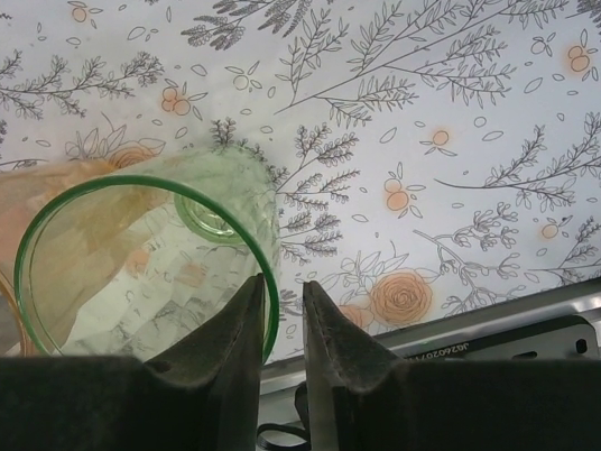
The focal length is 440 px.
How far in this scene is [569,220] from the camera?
0.265m

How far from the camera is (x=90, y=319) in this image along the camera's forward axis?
6.08 inches

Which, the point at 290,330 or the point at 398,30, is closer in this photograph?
the point at 398,30

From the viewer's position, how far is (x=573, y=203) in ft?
0.857

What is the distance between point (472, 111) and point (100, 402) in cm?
25.2

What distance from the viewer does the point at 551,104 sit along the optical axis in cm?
24.4

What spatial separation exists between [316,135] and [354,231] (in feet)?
0.206

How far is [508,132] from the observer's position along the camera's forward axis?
24.9cm

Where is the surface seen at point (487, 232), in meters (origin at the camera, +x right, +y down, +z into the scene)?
(0.113, 0.004, 0.269)

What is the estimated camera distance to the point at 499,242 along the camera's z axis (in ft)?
0.887

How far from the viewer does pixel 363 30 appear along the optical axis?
23.4cm

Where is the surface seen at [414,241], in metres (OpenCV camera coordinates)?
(0.070, 0.010, 0.272)

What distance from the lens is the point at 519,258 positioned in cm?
27.3

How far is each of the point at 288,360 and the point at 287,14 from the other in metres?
0.218

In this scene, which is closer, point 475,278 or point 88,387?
point 88,387

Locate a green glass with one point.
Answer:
[140,267]

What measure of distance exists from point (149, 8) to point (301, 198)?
132 mm

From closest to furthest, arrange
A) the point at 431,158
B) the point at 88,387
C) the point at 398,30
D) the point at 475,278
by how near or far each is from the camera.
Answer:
the point at 88,387 → the point at 398,30 → the point at 431,158 → the point at 475,278
